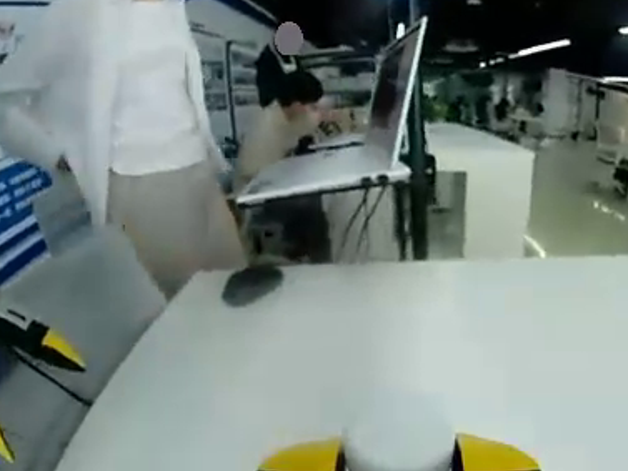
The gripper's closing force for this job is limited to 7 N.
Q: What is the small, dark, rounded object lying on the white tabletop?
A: A computer mouse
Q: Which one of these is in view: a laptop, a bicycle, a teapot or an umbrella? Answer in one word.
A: Laptop
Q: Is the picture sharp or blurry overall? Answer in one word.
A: Blurry
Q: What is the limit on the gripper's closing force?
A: The closing force is limited to 7 N.
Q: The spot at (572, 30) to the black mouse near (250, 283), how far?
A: That's roughly 18.4 ft.
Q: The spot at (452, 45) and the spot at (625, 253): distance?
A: About 12.5 ft apart.
